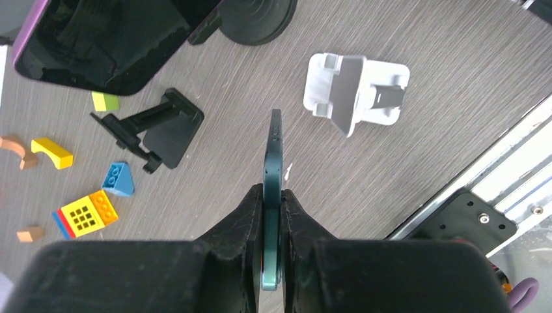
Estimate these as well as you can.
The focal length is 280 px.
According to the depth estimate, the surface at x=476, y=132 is 29.6cm from the camera.
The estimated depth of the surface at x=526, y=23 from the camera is 25.8cm.
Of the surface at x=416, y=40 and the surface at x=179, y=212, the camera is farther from the surface at x=179, y=212.
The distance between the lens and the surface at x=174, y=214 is 48.3cm.
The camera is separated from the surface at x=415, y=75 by 30.2cm.
